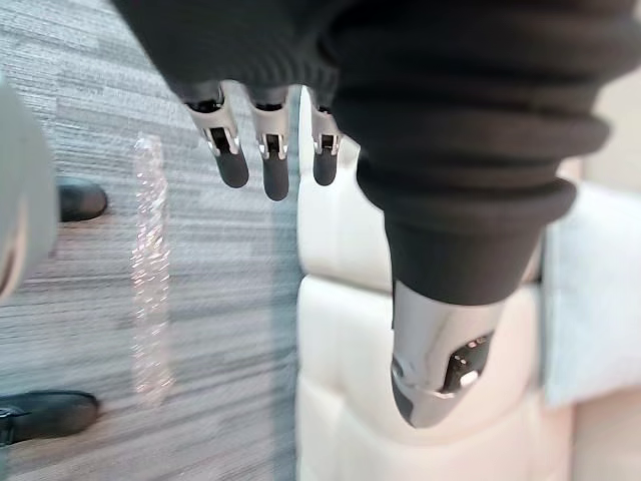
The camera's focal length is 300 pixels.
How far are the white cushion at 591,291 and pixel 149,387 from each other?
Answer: 76.0 cm
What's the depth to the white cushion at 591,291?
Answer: 49.6 cm
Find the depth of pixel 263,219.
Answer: 65.5 cm
